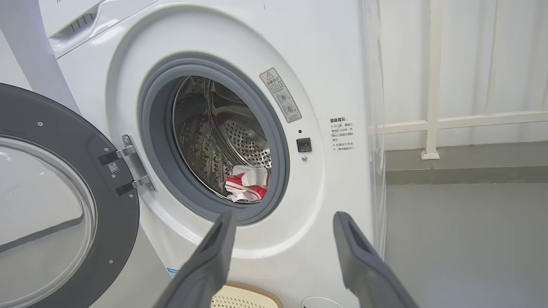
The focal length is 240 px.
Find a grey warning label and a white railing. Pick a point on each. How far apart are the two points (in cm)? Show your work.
Grey warning label: at (271, 78), depth ≈ 33.1 cm
White railing: at (435, 123), depth ≈ 88.9 cm
Difference in the image plane ≈ 60.0 cm
Depth difference = 88.9 - 33.1 = 55.8 cm
Straight-line distance = √(difference in the image plane² + depth difference²) = √(60.0² + 55.8²) = 81.9 cm
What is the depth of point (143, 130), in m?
0.475
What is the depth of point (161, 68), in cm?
39.1
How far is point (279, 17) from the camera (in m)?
0.280
